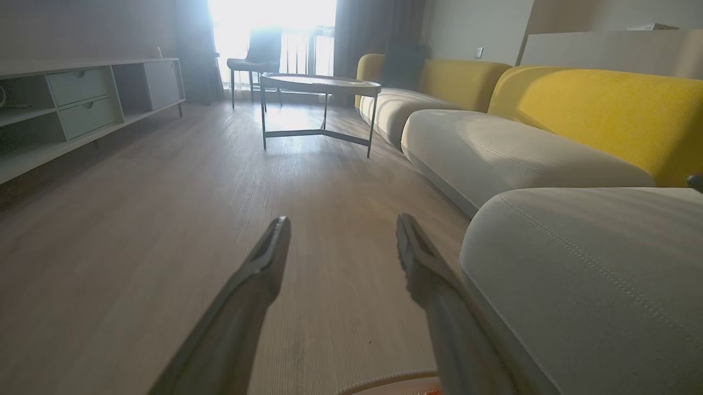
1. Give an estimate of the distance between point (154, 327) and the round coffee table near (318, 85).
127 centimeters
2. Need to know the nearer one: the round coffee table near (318, 85) or point (154, 327).
point (154, 327)
3. From the camera's point of view, is point (204, 103) or point (70, 218) farther away?
point (204, 103)
